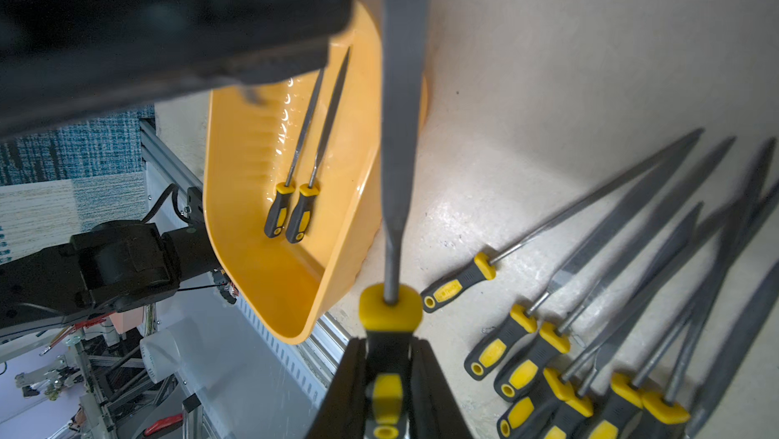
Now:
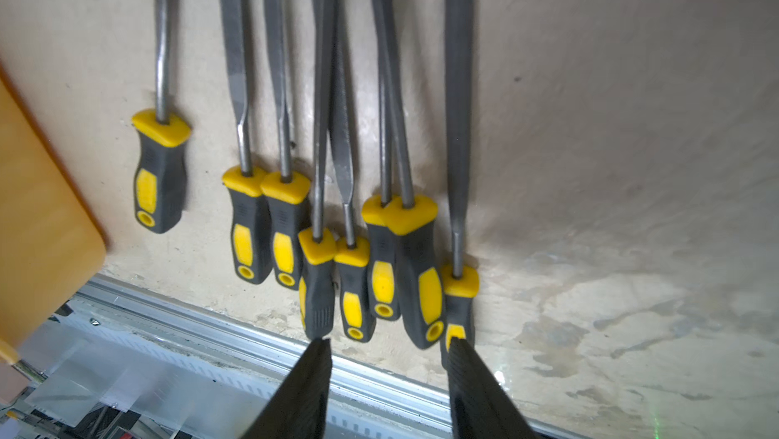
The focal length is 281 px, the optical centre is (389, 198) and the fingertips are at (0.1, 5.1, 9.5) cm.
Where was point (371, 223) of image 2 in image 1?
[622, 396]
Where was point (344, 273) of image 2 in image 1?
[565, 413]
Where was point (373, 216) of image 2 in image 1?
[626, 393]
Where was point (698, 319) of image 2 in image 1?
out of view
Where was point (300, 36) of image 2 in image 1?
[623, 274]
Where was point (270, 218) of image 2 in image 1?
[530, 349]
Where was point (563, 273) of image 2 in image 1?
out of view
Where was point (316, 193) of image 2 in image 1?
[585, 356]
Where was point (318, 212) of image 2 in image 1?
[577, 366]
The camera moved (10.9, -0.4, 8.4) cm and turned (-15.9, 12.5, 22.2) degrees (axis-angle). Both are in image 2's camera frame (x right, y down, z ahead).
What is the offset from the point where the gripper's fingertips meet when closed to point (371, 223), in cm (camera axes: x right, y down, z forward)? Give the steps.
Match in image 1: (622, 396)
Lens distortion: small
Without the rotation = (622, 396) rotated by (15.9, -12.5, -22.2) degrees = (548, 214)
Parallax in x = 548 - 371 = 177 px
Pixels from centre = 548 - 389 = 159 px
Depth = (focal length * move right - pixels from centre * move ahead) / parallax = (281 * 10.9 - 159 * 8.4) / 177 = (3062.9 - 1335.6) / 177 = 1727.3 / 177 = 9.8 cm
Right of the camera = (x - centre x) * depth / focal length = (371 - 389) * 9.8 / 281 = -0.6 cm
Down from the camera = (y - centre y) * depth / focal length = (223 - 198) * 9.8 / 281 = 0.9 cm
Offset = (right, down, depth) - fingertips = (-0.6, 0.9, 9.8) - (0.1, 5.1, 9.5) = (-0.7, -4.2, 0.3) cm
Between the fingers? no
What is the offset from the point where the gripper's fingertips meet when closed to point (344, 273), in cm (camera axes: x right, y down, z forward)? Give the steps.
Match in image 1: (565, 413)
Lens distortion: small
Without the rotation = (565, 413) rotated by (15.9, -12.5, -22.2) degrees = (514, 244)
Parallax in x = 514 - 344 = 170 px
Pixels from centre = 514 - 389 = 125 px
Depth = (focal length * move right - pixels from centre * move ahead) / parallax = (281 * 10.9 - 125 * 8.4) / 170 = (3062.9 - 1050) / 170 = 2012.9 / 170 = 11.8 cm
Right of the camera = (x - centre x) * depth / focal length = (344 - 389) * 11.8 / 281 = -1.9 cm
Down from the camera = (y - centre y) * depth / focal length = (273 - 198) * 11.8 / 281 = 3.1 cm
Offset = (right, down, depth) - fingertips = (-1.9, 3.1, 11.8) - (0.1, 5.1, 9.5) = (-2.0, -2.0, 2.3) cm
Between the fingers? no
